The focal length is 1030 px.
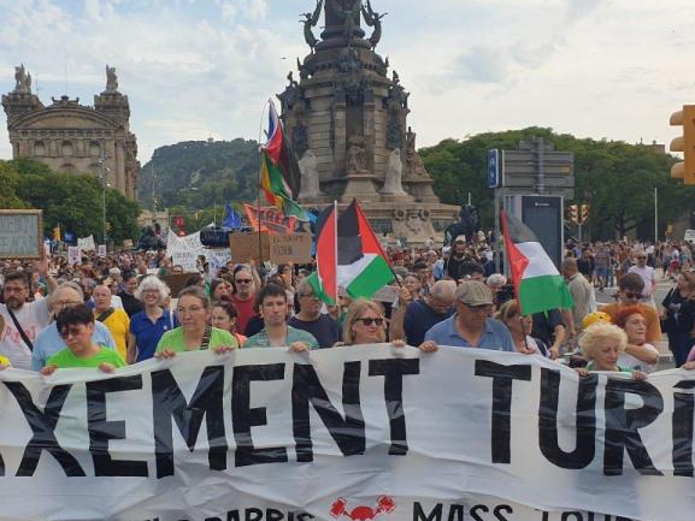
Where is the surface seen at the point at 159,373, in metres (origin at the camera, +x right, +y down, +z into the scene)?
(-1.08, 0.65, 5.83)

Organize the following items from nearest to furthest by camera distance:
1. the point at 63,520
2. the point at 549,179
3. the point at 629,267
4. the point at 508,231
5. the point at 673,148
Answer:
the point at 63,520 → the point at 508,231 → the point at 673,148 → the point at 549,179 → the point at 629,267

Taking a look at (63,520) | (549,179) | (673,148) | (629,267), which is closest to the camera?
(63,520)

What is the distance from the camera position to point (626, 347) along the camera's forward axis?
267 inches

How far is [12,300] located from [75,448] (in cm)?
311

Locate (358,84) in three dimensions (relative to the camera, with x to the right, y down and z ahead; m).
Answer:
(0.49, -8.38, 49.43)

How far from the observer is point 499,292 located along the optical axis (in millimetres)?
11853

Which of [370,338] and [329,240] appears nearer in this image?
[370,338]

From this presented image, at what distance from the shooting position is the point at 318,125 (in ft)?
165

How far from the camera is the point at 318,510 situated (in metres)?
5.71

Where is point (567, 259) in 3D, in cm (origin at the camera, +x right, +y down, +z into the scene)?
(254, -1, 1225)

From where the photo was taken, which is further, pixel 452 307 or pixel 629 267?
pixel 629 267

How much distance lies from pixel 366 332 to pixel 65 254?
36961 mm

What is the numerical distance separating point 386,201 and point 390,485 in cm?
4371

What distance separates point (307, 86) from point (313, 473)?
150 ft

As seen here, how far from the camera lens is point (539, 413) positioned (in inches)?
232

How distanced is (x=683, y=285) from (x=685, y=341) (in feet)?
1.95

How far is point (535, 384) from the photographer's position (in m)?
5.93

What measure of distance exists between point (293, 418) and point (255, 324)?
3.38 metres

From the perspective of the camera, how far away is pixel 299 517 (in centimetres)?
571

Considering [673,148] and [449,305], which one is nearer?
[449,305]

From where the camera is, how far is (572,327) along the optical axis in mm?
10353

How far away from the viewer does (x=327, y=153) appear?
164 feet
